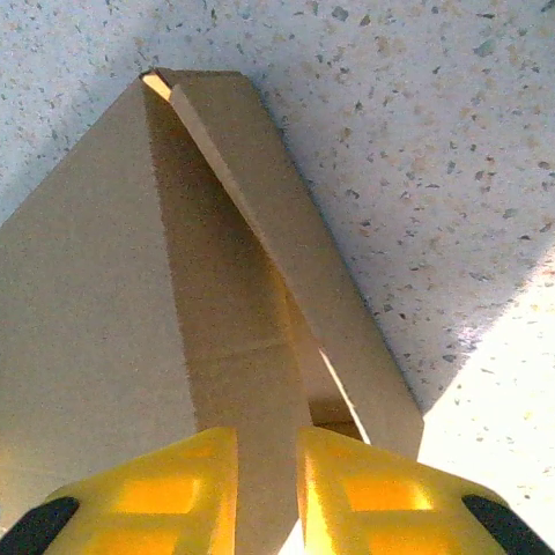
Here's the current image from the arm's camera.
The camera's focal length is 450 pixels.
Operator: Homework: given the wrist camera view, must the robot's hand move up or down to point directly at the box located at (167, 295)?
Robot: up
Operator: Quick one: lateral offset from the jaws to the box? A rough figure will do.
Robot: left: 3 centimeters
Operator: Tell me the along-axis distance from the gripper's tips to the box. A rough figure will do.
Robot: roughly 4 centimeters
